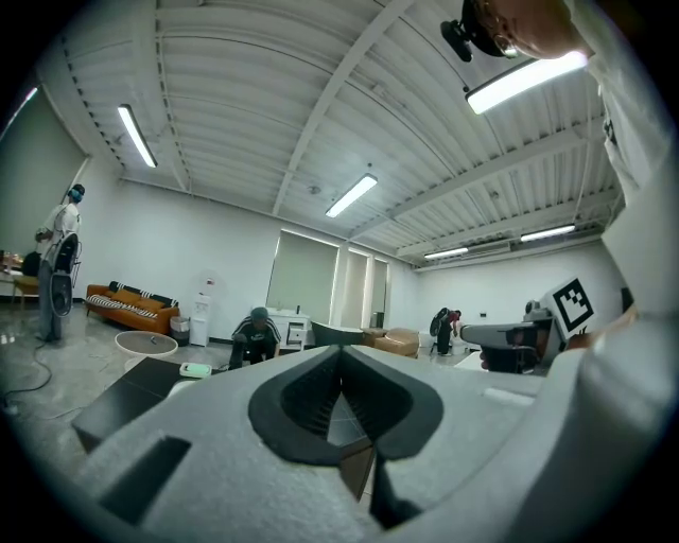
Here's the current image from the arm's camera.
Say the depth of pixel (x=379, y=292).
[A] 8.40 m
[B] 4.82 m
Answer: [B] 4.82 m
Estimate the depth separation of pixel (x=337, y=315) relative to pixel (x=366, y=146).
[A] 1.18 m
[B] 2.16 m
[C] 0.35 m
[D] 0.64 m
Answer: [B] 2.16 m
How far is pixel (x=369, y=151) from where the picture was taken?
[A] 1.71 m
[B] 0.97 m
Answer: [A] 1.71 m
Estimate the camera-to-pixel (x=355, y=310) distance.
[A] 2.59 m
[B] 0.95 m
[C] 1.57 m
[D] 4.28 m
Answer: [D] 4.28 m
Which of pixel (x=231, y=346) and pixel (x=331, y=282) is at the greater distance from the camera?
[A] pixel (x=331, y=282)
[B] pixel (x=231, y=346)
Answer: [A] pixel (x=331, y=282)
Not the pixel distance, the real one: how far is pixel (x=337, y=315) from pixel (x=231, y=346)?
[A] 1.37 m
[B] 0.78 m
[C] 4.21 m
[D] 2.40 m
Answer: [D] 2.40 m
